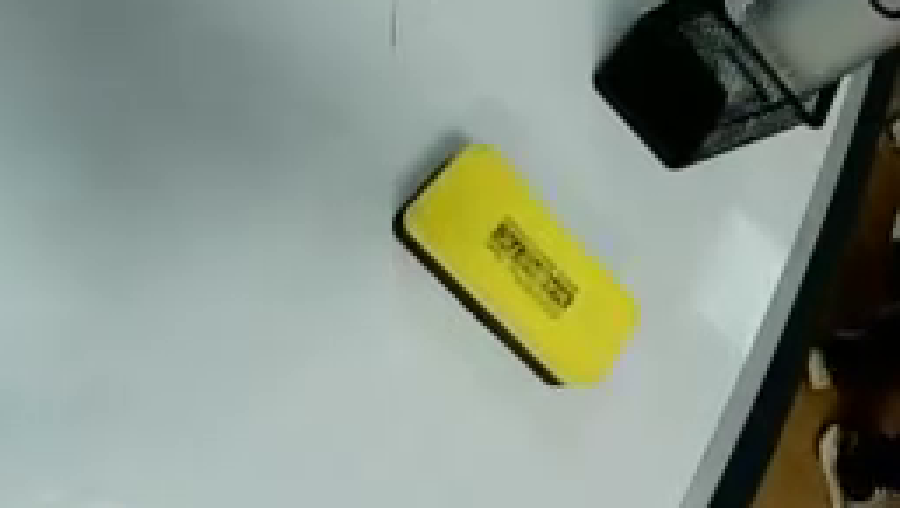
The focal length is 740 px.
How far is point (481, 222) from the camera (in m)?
0.30
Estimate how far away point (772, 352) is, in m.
0.41
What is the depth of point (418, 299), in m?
0.31
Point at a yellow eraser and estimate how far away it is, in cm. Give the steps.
Position in the image: (478, 225)
Endpoints: (433, 179), (614, 360)
Span in pixels = sqrt((614 - 433)**2 + (360 - 179)**2) = 256 px
Real span ~ 11.0 cm
Depth = focal length * real span / span in pixels = 740 * 11.0 / 256 = 31.8 cm
